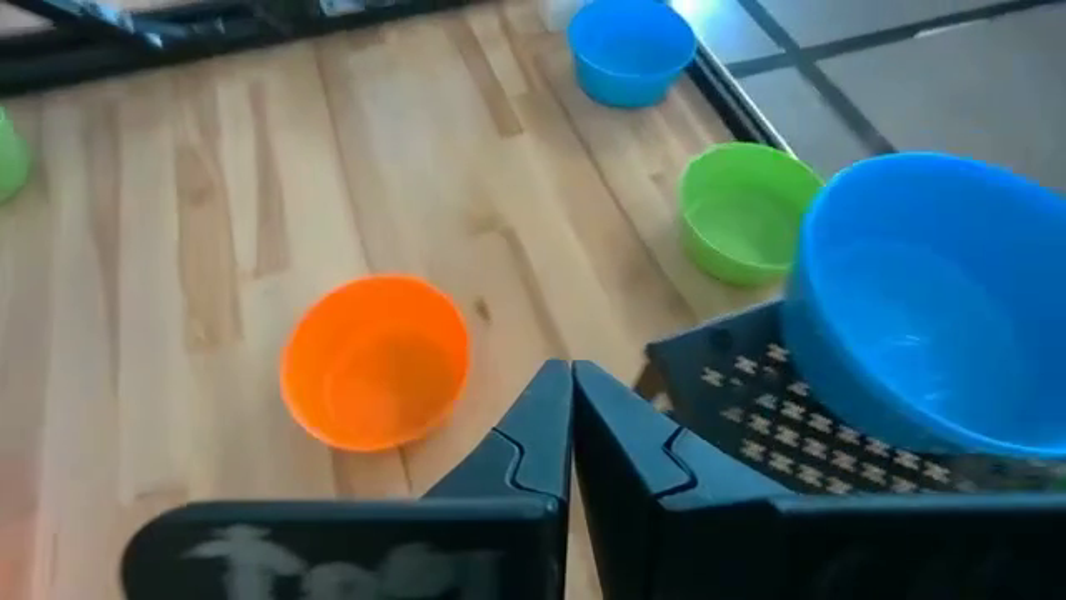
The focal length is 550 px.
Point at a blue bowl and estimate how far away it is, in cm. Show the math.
Position in the image: (630, 35)
Endpoints: (573, 54), (693, 54)
Size in pixels = 693 − 573 = 120 px
Real size ≈ 11.3 cm
Distance = focal length × real size / size in pixels = 550 × 11.3 / 120 = 51.8 cm
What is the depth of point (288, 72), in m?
0.538
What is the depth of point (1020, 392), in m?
0.204
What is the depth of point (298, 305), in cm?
40.9
